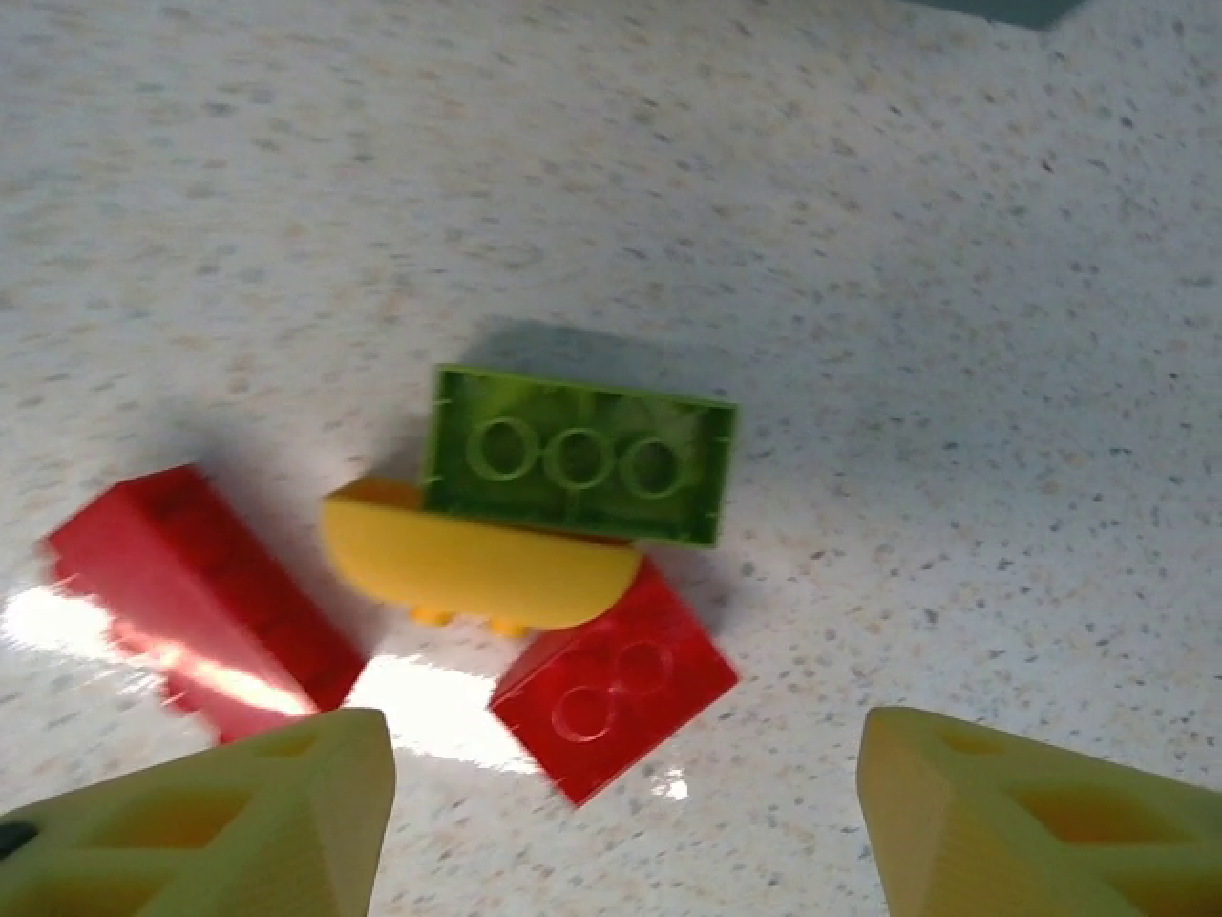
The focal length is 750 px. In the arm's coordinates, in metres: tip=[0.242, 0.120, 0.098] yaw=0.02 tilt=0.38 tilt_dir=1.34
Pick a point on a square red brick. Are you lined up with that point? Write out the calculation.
Square red brick: at (611, 698)
Spot straight below the gripper: (595, 611)
Gap right in the picture ~ 0.004 m
Gap up in the picture ~ -0.023 m
Picture right, in the arm's axes = (cos(yaw), sin(yaw)) = (cos(0.02), sin(0.02)) = (1.000, 0.020)
Picture up, in the arm's axes = (-sin(yaw), cos(yaw)) = (-0.020, 1.000)
Move = gap right * picture right + gap up * picture up = 0.004 * (1.000, 0.020) + (-0.023) * (-0.020, 1.000) = (0.004, -0.023) m
Target = tip + move = (0.242, 0.120) + (0.004, -0.023) = (0.246, 0.097) m
Distance to move = sqrt(0.004**2 + (-0.023)**2) = 0.023 m
Lined up (within 0.02 m)? 0.023 >= 0.02, so no
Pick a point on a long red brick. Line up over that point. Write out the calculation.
Long red brick: at (201, 602)
Spot straight below the gripper: (595, 611)
Gap right in the picture ~ -0.077 m
Gap up in the picture ~ 0.005 m
Picture right, in the arm's axes = (cos(yaw), sin(yaw)) = (cos(0.02), sin(0.02)) = (1.000, 0.020)
Picture up, in the arm's axes = (-sin(yaw), cos(yaw)) = (-0.020, 1.000)
Move = gap right * picture right + gap up * picture up = -0.077 * (1.000, 0.020) + 0.005 * (-0.020, 1.000) = (-0.077, 0.003) m
Target = tip + move = (0.242, 0.120) + (-0.077, 0.003) = (0.165, 0.123) m
Distance to move = sqrt((-0.077)**2 + 0.003**2) = 0.077 m
Already lined up (within 0.02 m)? 0.077 >= 0.02, so no
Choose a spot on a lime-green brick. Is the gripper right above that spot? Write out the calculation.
Lime-green brick: at (579, 455)
Spot straight below the gripper: (595, 611)
Gap right in the picture ~ -0.002 m
Gap up in the picture ~ 0.030 m
Picture right, in the arm's axes = (cos(yaw), sin(yaw)) = (cos(0.02), sin(0.02)) = (1.000, 0.020)
Picture up, in the arm's axes = (-sin(yaw), cos(yaw)) = (-0.020, 1.000)
Move = gap right * picture right + gap up * picture up = -0.002 * (1.000, 0.020) + 0.030 * (-0.020, 1.000) = (-0.003, 0.030) m
Target = tip + move = (0.242, 0.120) + (-0.003, 0.030) = (0.239, 0.150) m
Distance to move = sqrt((-0.003)**2 + 0.030**2) = 0.030 m
Lined up (within 0.02 m)? 0.030 >= 0.02, so no
